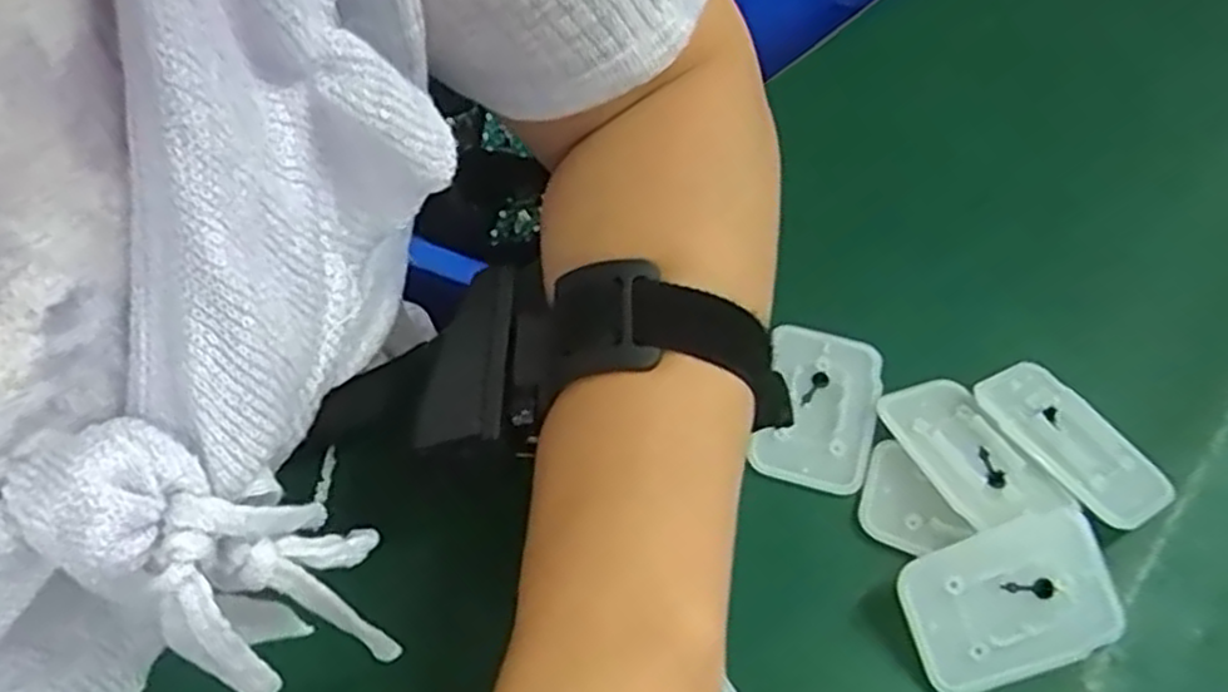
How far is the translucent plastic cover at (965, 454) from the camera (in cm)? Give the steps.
Endpoints: (879, 401), (1078, 508)
Real size ≈ 8.0 cm
Size in the image = √((1078 - 879)² + (508 - 401)²) = 226 px
Focal length ≈ 870 px
Depth = focal length × real size / size in the image = 870 × 8.0 / 226 = 30.8 cm
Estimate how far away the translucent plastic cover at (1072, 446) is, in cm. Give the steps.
Endpoints: (996, 373), (1154, 515)
Real size ≈ 7.6 cm
Size in the image = √((1154 - 996)² + (515 - 373)²) = 212 px
Depth = focal length × real size / size in the image = 870 × 7.6 / 212 = 31.2 cm
